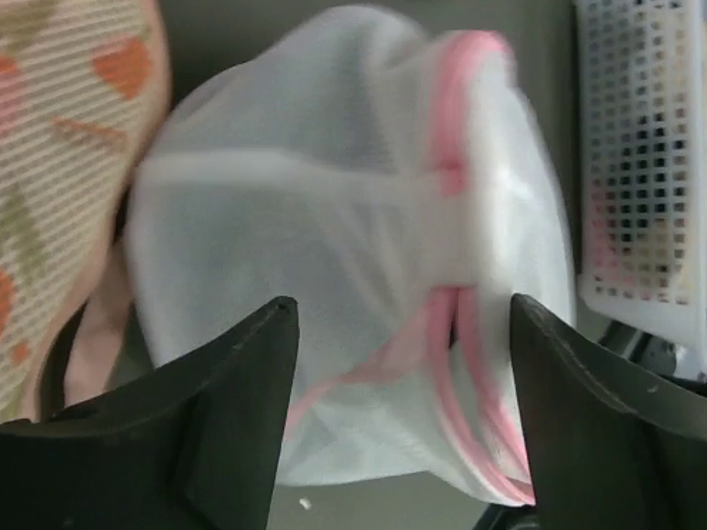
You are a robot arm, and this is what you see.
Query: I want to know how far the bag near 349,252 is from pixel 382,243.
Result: About 0.5 in.
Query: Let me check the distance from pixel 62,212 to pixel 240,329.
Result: About 3.1 in.
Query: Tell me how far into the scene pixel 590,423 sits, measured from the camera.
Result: About 3.2 in.
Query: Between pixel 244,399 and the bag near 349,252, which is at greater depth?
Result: The bag near 349,252.
